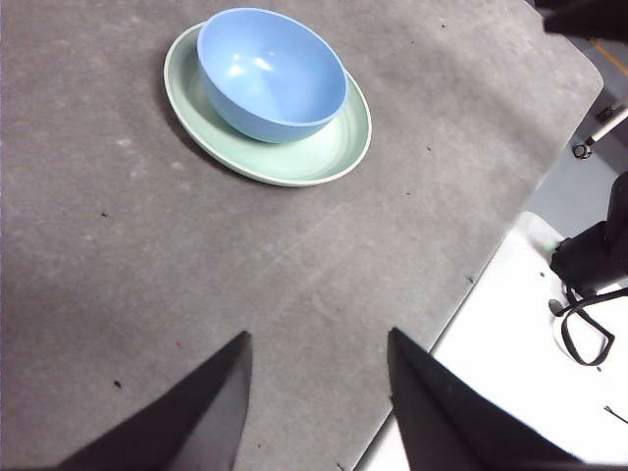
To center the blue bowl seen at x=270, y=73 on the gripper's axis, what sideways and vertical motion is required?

Left 5 centimetres, then up 7 centimetres.

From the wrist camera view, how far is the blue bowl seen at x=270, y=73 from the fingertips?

About 38 centimetres.

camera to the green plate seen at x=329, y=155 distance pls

About 44 centimetres.

